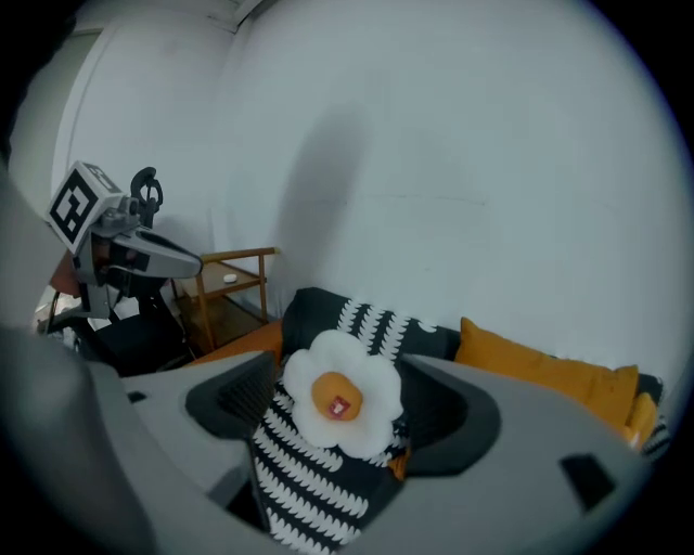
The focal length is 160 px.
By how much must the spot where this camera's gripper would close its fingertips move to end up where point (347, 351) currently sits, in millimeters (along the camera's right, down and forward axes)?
(32, 137, 287)

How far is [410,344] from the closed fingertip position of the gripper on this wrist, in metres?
0.332

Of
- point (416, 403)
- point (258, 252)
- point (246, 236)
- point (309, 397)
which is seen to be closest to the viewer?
point (416, 403)

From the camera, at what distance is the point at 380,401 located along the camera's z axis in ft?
1.044

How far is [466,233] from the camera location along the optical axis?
0.303 meters

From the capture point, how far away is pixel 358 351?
389 mm

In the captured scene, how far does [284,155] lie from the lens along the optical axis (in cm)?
52.6

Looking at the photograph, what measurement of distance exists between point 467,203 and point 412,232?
0.141 metres

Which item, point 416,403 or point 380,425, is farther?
point 380,425

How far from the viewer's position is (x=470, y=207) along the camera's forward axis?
286mm

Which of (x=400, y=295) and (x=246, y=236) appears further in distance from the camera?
(x=246, y=236)

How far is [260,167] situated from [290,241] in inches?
14.85

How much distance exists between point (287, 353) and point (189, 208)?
108.9 centimetres

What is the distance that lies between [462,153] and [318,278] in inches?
20.95

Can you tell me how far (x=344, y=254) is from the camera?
0.488m

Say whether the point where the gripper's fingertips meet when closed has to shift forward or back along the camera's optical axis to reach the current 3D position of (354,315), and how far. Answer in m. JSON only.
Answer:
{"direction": "forward", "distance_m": 0.341}

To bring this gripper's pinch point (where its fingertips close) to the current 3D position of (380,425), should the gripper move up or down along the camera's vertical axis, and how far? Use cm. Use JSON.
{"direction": "down", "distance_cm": 28.9}

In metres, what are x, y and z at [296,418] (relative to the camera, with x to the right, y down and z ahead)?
(-0.106, 0.371, 0.345)

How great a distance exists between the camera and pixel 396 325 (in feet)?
1.286

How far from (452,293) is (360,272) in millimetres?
247

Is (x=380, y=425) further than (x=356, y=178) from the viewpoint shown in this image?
No

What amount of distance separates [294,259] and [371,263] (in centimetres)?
30.6

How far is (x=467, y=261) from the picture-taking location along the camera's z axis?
0.313m

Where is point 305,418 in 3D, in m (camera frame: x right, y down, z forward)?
(-0.082, 0.363, 0.340)

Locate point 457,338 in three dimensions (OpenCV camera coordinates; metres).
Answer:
(0.279, 0.147, 0.325)

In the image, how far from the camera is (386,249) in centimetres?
41.5

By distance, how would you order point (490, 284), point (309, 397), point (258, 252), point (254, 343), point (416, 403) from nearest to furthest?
point (416, 403) < point (490, 284) < point (309, 397) < point (254, 343) < point (258, 252)
